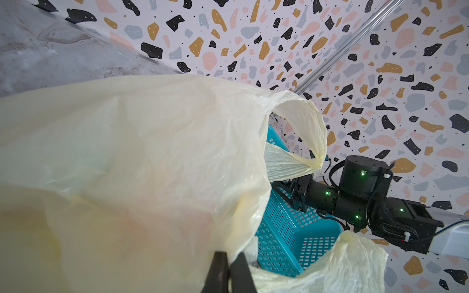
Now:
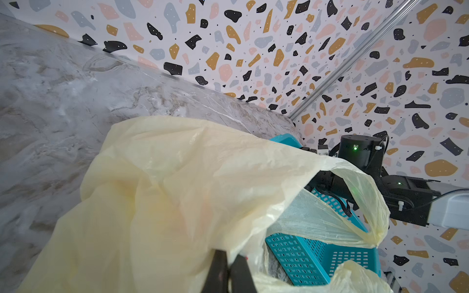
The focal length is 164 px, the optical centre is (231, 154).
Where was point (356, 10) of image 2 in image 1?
[339, 10]
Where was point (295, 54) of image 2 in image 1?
[280, 49]
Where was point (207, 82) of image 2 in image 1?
[189, 69]
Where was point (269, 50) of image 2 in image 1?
[255, 42]
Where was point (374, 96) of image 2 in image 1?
[350, 96]
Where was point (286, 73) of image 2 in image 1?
[271, 68]
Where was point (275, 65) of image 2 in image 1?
[260, 58]
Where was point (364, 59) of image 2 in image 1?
[343, 60]
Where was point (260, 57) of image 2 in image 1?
[245, 48]
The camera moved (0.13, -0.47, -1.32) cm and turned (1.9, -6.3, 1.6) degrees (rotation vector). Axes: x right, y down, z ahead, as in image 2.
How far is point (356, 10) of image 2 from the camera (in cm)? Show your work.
Match in image 1: (339, 10)
Lens distortion: small, but non-square pixels can throw off triangulation
Depth by eye ≈ 55.9 cm
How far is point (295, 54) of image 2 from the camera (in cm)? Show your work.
Match in image 1: (280, 49)
Lens distortion: small, but non-square pixels can throw off triangulation
Depth by eye ≈ 62.3 cm
